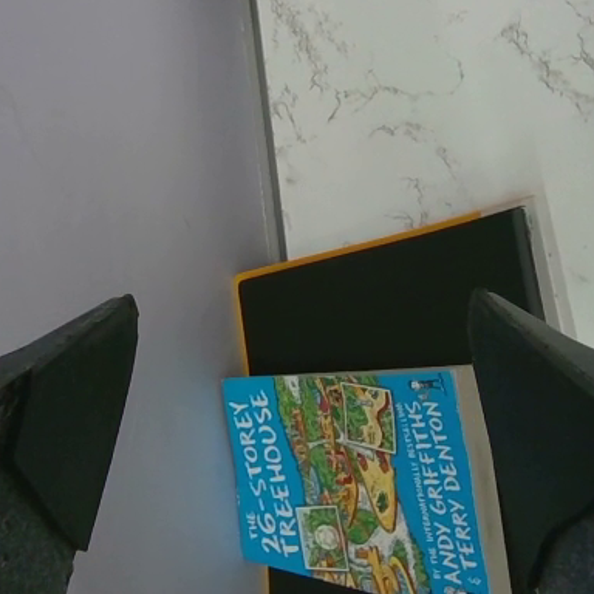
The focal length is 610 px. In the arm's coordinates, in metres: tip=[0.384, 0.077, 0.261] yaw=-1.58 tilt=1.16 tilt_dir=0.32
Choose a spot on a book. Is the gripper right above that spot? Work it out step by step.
Book: at (365, 472)
Where the gripper would land: (564, 323)
Offset right in the image ≈ -0.110 m
Offset up in the image ≈ -0.087 m
Image right, in the arm's axes = (cos(yaw), sin(yaw)) = (cos(-1.58), sin(-1.58)) = (-0.009, -1.000)
Image up, in the arm's axes = (-sin(yaw), cos(yaw)) = (1.000, -0.009)
Move = offset right * image right + offset up * image up = -0.110 * (-0.009, -1.000) + (-0.087) * (1.000, -0.009) = (-0.086, 0.111) m
New position = tip + move = (0.384, 0.077) + (-0.086, 0.111) = (0.298, 0.188) m
Length of the move = sqrt((-0.086)^2 + 0.111^2) = 0.140 m
Lined up (within 0.02 m)? 0.140 >= 0.02, so no
